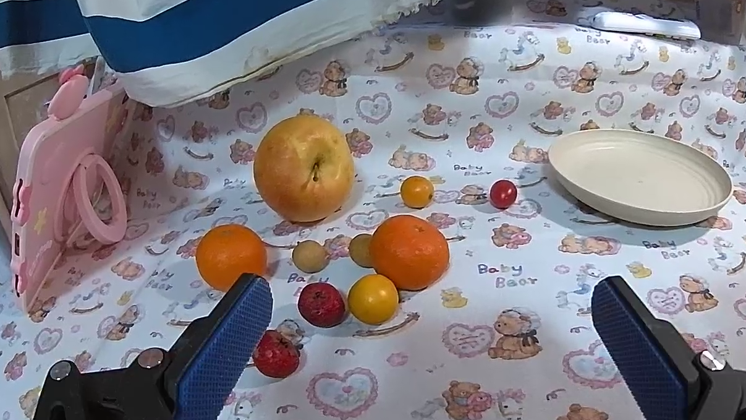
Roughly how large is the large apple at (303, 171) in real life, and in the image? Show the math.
True span ≈ 8.4 cm
Edges: (283, 120), (323, 218)
Span in the image = √((323 - 283)² + (218 - 120)²) = 106 px
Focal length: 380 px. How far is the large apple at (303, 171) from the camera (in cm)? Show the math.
Distance = focal length × true span / span in the image = 380 × 8.4 / 106 = 30.1 cm
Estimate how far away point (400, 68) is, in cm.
36.4
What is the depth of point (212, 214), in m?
0.325
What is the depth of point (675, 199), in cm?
30.2
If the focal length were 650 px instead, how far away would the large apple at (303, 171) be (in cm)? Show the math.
Distance = focal length × true span / span in the image = 650 × 8.4 / 106 = 51.5 cm
